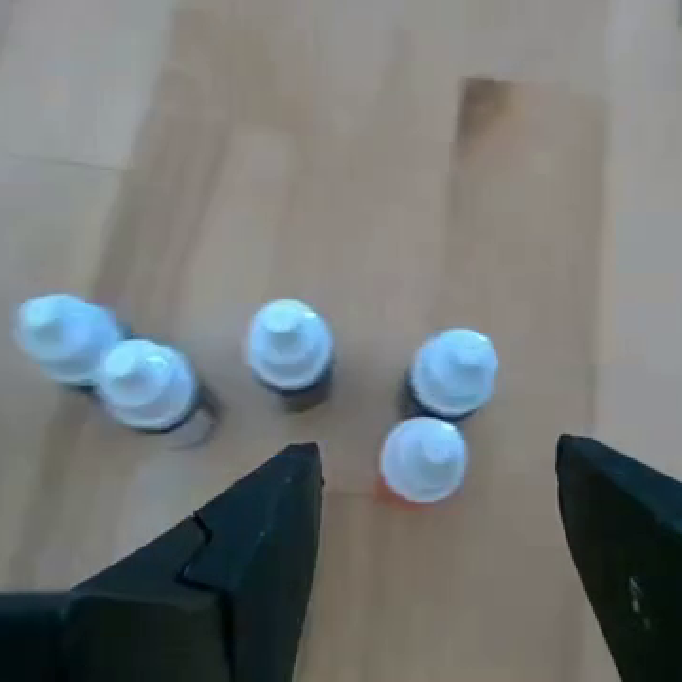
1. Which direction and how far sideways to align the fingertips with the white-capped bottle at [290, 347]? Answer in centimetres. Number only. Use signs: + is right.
-3
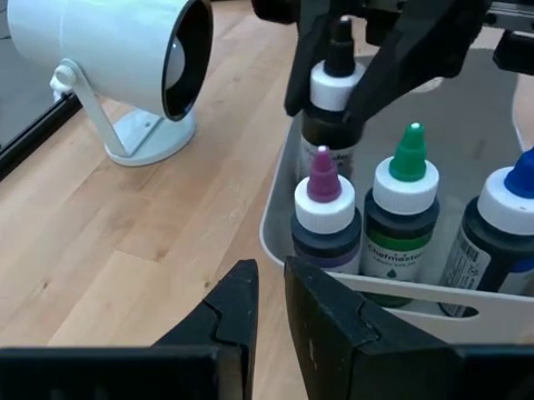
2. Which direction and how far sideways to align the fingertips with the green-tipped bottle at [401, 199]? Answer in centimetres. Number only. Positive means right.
6
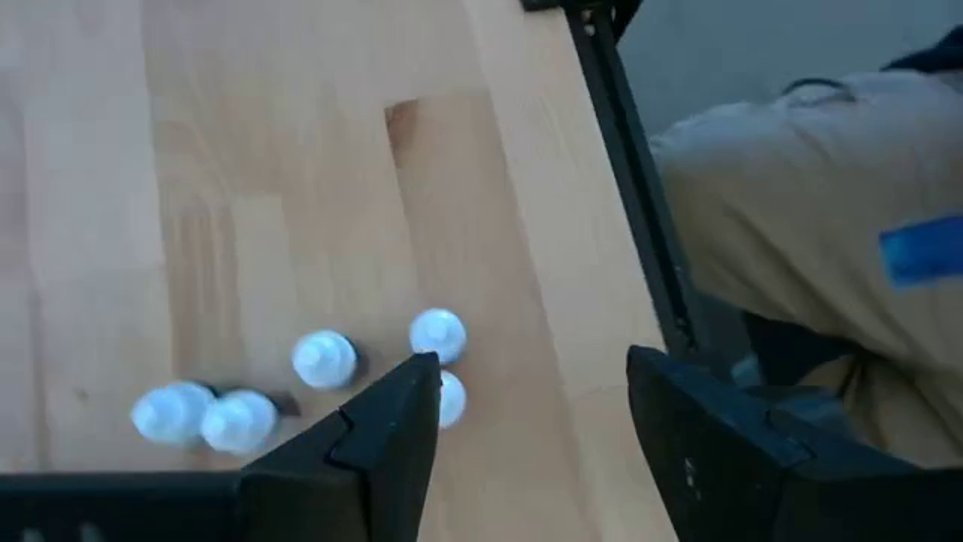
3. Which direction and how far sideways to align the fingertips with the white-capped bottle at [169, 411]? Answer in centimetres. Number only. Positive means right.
-10
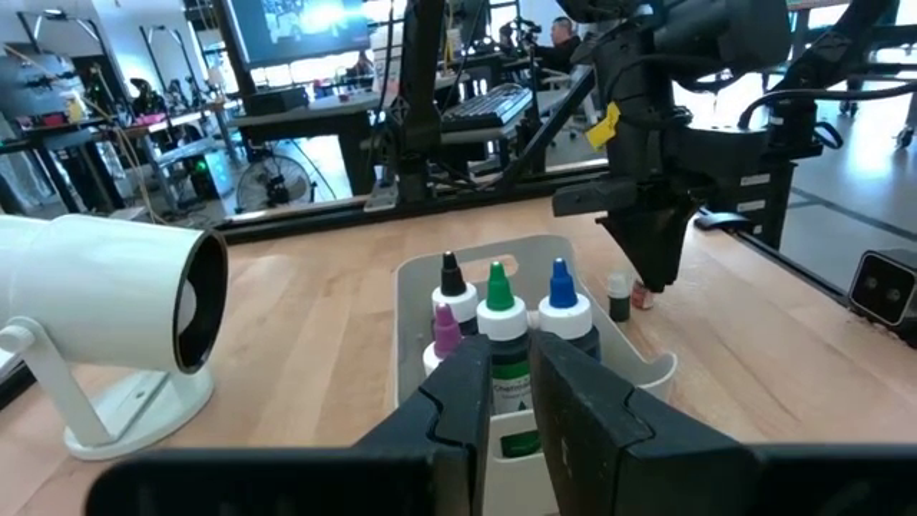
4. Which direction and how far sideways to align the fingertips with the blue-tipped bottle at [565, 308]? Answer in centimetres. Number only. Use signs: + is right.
4
